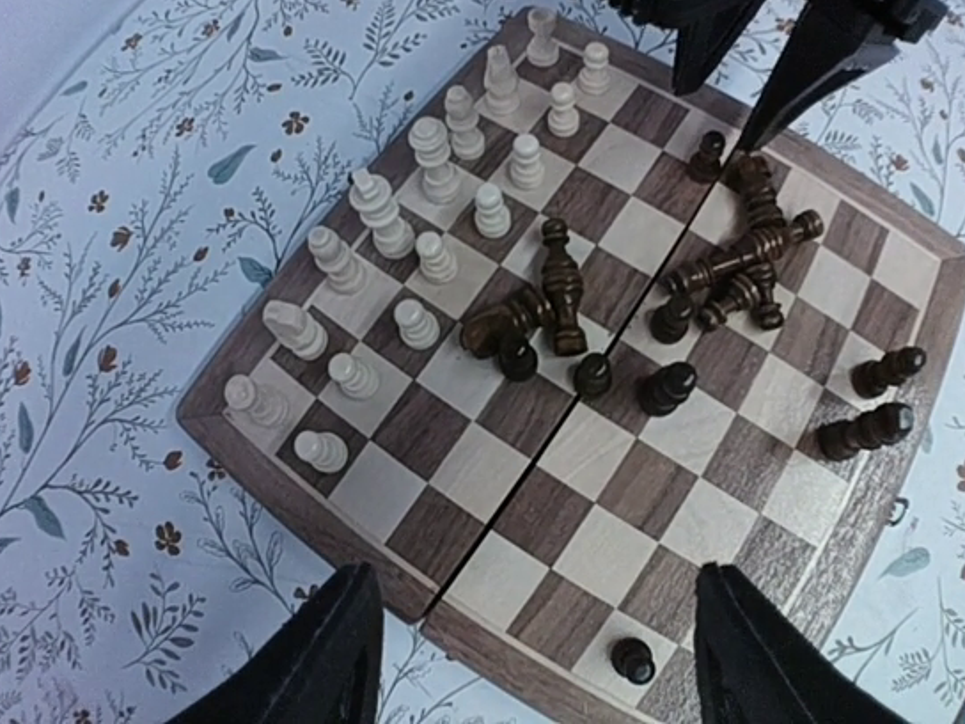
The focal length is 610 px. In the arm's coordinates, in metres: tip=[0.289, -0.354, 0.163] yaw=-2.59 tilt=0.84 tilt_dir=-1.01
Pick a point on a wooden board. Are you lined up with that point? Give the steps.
Wooden board: pixel (531, 519)
Where the gripper would land if it went straight down: (540, 557)
Gap right in the image ≈ -0.004 m
Gap up in the image ≈ 0.015 m
Image right, in the arm's axes = (cos(yaw), sin(yaw)) = (cos(-2.59), sin(-2.59)) = (-0.852, -0.524)
Image up, in the arm's axes = (-sin(yaw), cos(yaw)) = (0.524, -0.852)
Move = gap right × image right + gap up × image up = -0.004 × (-0.852, -0.524) + 0.015 × (0.524, -0.852) = (0.011, -0.011) m
Target = tip + move = (0.289, -0.354) + (0.011, -0.011) = (0.300, -0.365) m
Length of the move = √(0.011² + (-0.011)²) = 0.016 m
Lined up (within 0.02 m)? 0.016 < 0.02, so yes
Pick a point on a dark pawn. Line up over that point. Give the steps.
Dark pawn: pixel (873, 377)
Where the gripper would land if it went straight down: (540, 557)
Gap right in the image ≈ 0.139 m
Gap up in the image ≈ 0.064 m
Image right, in the arm's axes = (cos(yaw), sin(yaw)) = (cos(-2.59), sin(-2.59)) = (-0.852, -0.524)
Image up, in the arm's axes = (-sin(yaw), cos(yaw)) = (0.524, -0.852)
Move = gap right × image right + gap up × image up = 0.139 × (-0.852, -0.524) + 0.064 × (0.524, -0.852) = (-0.085, -0.127) m
Target = tip + move = (0.289, -0.354) + (-0.085, -0.127) = (0.204, -0.481) m
Length of the move = √((-0.085)² + (-0.127)²) = 0.153 m
Lined up before the move (within 0.02 m)? 0.153 ≥ 0.02, so no
